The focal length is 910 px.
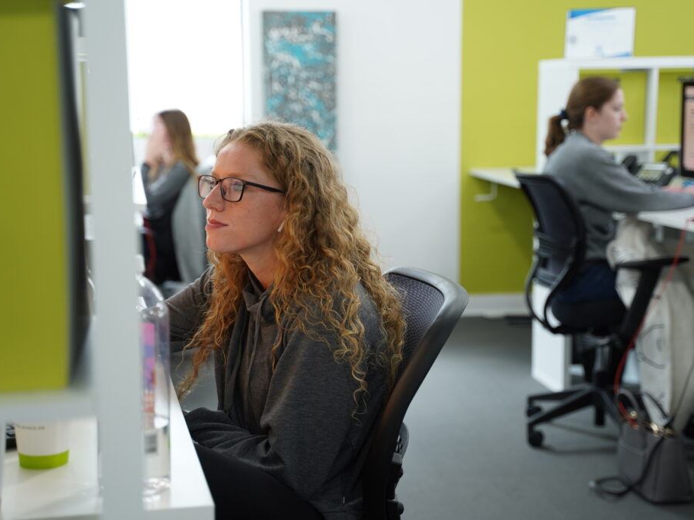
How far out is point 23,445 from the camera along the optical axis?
1.08 metres

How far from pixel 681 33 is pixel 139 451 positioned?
530cm

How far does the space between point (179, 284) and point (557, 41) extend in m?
2.57

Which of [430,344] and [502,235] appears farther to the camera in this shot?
[502,235]

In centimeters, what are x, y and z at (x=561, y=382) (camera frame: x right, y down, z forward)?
(90, 51, 383)

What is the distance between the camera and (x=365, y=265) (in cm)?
152

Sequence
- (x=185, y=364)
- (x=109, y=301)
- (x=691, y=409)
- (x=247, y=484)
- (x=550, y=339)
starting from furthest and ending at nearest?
1. (x=550, y=339)
2. (x=691, y=409)
3. (x=185, y=364)
4. (x=247, y=484)
5. (x=109, y=301)

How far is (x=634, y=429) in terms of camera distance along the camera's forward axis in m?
2.74

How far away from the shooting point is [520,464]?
3.06 metres

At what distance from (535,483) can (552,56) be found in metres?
3.11

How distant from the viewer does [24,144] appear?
2.11ft

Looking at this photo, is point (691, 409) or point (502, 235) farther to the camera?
point (502, 235)

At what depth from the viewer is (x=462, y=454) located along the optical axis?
10.3ft

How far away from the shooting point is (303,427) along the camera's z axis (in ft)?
4.24

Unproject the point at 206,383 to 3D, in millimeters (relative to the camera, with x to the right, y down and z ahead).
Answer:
(-269, 235, 1745)

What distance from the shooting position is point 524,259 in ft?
17.9

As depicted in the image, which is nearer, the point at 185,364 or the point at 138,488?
the point at 138,488

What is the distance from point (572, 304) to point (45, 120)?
8.96ft

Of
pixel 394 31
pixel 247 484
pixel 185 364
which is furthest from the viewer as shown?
pixel 394 31

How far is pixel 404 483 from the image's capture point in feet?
9.47

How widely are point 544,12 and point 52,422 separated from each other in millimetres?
4690

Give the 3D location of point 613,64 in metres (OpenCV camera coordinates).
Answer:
(1.13, -0.83, 3.87)

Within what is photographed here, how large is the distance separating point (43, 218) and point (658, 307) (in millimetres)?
2734
